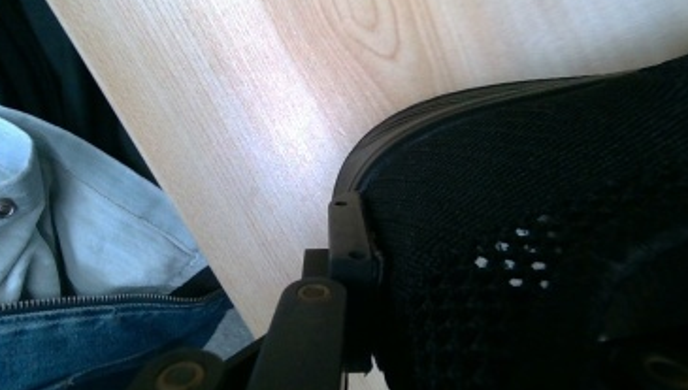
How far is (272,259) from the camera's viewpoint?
0.190 metres

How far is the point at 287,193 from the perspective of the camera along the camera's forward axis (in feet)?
0.594

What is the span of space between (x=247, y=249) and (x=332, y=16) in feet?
0.355

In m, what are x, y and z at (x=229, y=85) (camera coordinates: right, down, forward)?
(-0.049, -0.046, 0.173)

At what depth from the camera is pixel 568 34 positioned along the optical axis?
0.150 metres

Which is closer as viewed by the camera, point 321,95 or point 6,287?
point 321,95

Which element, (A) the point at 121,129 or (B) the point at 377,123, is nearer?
(B) the point at 377,123

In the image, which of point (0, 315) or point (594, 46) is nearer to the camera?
point (594, 46)

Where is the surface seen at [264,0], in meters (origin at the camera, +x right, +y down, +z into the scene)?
(-0.032, -0.078, 0.163)

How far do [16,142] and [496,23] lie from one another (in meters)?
0.246

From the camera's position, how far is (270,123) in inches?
6.87

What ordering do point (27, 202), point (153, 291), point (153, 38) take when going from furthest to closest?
1. point (153, 291)
2. point (27, 202)
3. point (153, 38)

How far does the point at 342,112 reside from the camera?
0.169 m

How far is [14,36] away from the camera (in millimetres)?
232

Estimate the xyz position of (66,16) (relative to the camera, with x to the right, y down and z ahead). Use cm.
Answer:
(-12.1, -7.8, 17.6)

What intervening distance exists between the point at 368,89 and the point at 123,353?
9.65 inches

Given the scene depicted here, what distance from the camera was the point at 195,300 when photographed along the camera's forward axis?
27.6cm

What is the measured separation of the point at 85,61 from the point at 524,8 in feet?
0.601

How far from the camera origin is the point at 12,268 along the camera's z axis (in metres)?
0.238

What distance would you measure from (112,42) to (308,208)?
0.366 ft

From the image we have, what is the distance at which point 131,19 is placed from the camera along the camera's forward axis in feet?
0.567

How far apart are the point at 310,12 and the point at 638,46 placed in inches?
4.80

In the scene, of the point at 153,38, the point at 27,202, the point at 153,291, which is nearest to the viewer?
the point at 153,38
